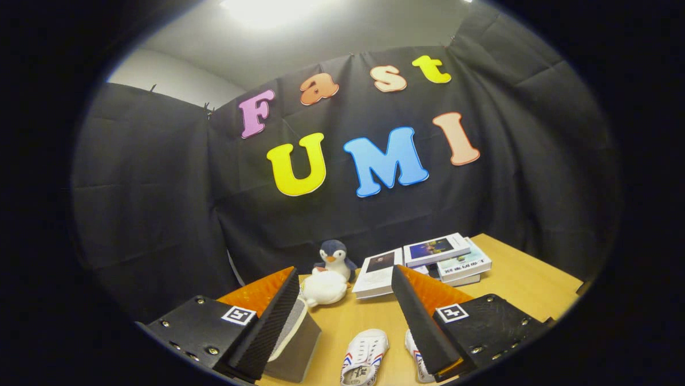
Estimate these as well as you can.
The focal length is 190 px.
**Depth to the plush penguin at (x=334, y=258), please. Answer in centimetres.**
It's roughly 67 centimetres from the lens.

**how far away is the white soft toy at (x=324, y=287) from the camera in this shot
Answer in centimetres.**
About 55 centimetres from the camera.

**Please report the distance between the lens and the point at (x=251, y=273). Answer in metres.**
Estimated at 1.01 metres.

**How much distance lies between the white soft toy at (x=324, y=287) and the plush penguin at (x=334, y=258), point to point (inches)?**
Best guess: 6 inches.

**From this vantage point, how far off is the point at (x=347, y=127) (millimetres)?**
About 914 millimetres.

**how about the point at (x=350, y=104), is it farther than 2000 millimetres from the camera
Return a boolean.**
False

